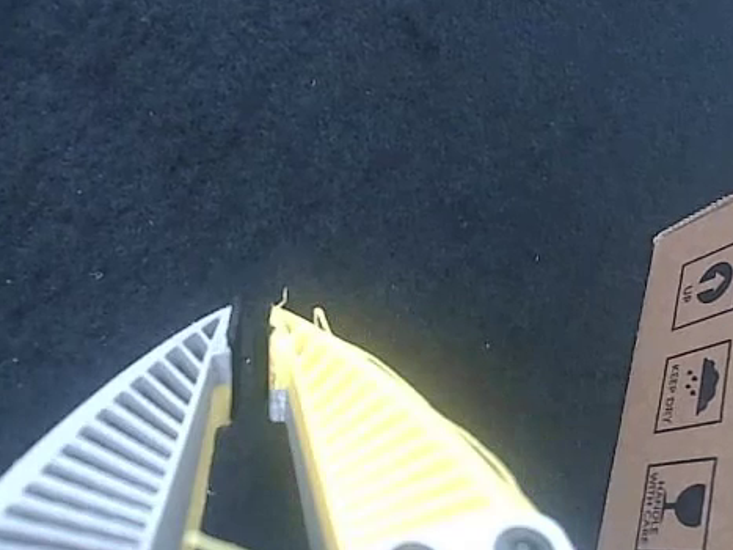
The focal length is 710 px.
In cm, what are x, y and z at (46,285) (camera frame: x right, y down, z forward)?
(-7.9, 0.3, 17.2)

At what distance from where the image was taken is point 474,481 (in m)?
0.091

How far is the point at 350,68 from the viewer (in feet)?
0.750

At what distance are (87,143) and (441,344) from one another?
11.4 cm

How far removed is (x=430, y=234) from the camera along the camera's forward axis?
21.8 cm

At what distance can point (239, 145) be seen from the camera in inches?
8.05

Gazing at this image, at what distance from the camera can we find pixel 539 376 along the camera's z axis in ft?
0.709

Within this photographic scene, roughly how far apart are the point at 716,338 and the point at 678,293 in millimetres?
29

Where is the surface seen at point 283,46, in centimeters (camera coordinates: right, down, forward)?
(-2.6, -7.3, 22.2)

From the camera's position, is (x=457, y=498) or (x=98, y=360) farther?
(x=98, y=360)

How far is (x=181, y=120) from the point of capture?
0.200m

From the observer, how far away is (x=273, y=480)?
178mm

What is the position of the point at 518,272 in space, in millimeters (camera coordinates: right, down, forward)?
(47, -1, 226)

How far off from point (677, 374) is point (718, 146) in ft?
0.378

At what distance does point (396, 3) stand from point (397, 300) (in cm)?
10.9

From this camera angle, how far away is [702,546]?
169 millimetres

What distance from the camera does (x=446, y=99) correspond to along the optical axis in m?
0.239

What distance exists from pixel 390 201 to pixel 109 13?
10.1 centimetres

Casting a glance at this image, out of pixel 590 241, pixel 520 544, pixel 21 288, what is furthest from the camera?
pixel 590 241

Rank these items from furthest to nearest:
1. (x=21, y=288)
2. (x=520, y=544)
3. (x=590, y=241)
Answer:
(x=590, y=241)
(x=21, y=288)
(x=520, y=544)

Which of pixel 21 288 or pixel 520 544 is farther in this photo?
pixel 21 288

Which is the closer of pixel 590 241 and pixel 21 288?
pixel 21 288

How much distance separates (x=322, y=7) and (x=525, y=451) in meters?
0.153
